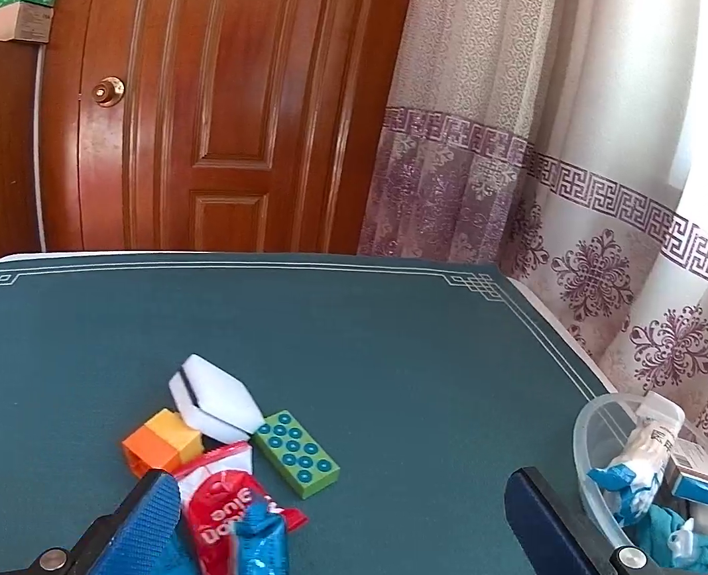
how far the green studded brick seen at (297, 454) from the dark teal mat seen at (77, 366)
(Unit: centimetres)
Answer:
20.4 centimeters
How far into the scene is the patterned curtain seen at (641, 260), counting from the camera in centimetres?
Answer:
46.8 centimeters
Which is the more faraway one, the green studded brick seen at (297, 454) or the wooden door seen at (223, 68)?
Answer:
the wooden door
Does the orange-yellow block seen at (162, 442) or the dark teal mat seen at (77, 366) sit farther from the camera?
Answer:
the dark teal mat
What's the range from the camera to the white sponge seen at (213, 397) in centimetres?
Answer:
22.5 centimeters
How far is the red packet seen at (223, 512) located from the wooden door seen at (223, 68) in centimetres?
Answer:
89.4 centimeters
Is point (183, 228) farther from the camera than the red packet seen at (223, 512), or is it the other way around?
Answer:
point (183, 228)
